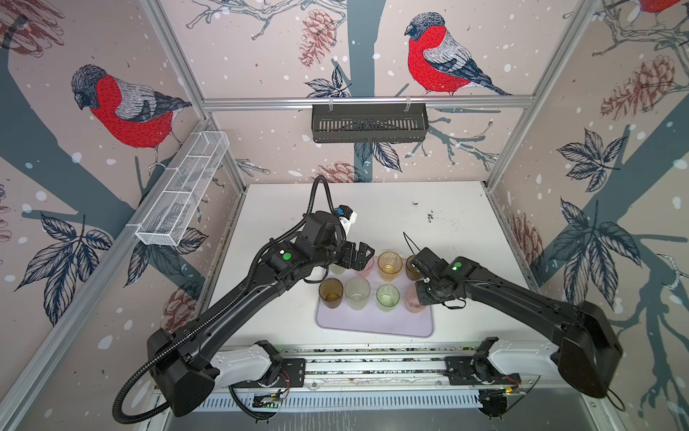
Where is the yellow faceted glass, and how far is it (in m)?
(388, 264), 0.941 m
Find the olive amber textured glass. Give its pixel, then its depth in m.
(331, 291), 0.854 m
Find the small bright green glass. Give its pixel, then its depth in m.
(388, 295), 0.874 m
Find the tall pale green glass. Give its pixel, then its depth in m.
(357, 288), 0.816 m
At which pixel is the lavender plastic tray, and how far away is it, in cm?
(372, 301), 87.8 cm
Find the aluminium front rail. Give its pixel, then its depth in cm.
(356, 360), 77.8 cm
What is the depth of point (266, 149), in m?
1.116
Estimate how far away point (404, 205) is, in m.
1.158
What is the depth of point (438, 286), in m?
0.605
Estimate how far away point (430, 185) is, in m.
1.241
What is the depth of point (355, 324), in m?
0.833
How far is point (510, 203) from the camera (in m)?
1.115
